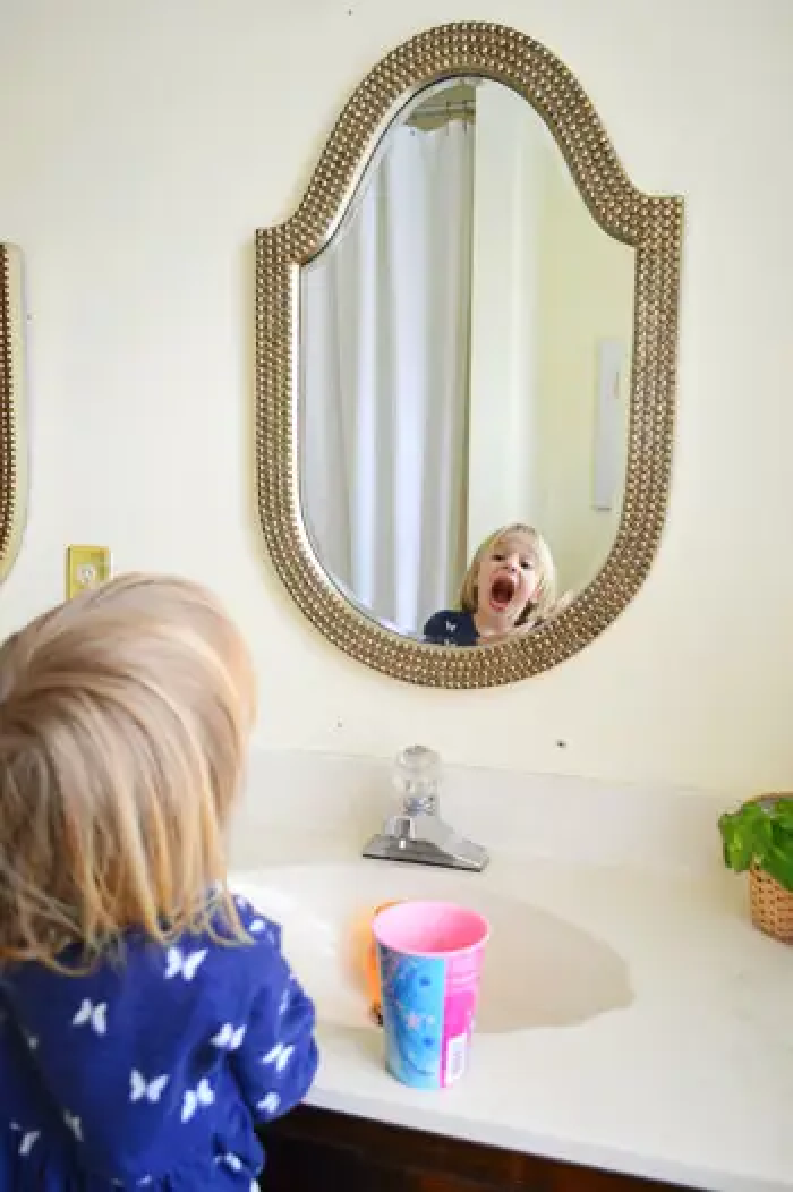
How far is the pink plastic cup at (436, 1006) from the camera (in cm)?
81.3
